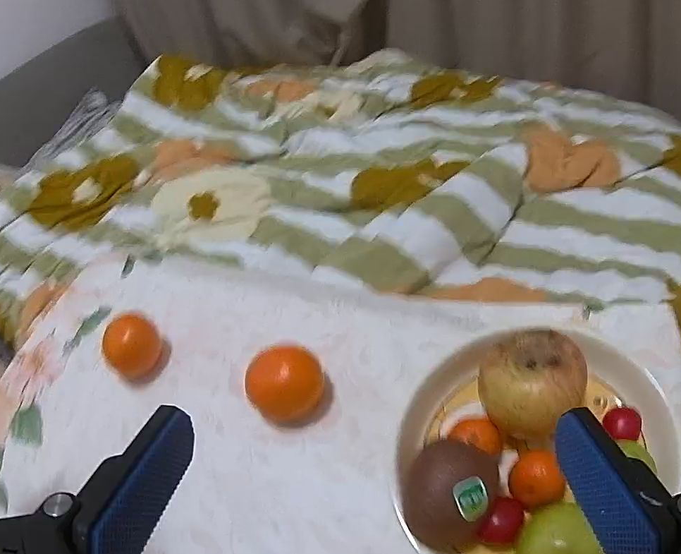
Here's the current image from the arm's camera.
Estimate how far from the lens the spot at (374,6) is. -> Somewhere near 45 in.
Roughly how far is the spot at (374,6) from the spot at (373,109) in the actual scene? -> It comes to 17 in.
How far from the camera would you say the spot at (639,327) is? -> 12 in from the camera.
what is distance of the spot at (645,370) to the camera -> That's 10 in.
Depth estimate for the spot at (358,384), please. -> The camera is 13 in from the spot at (358,384).
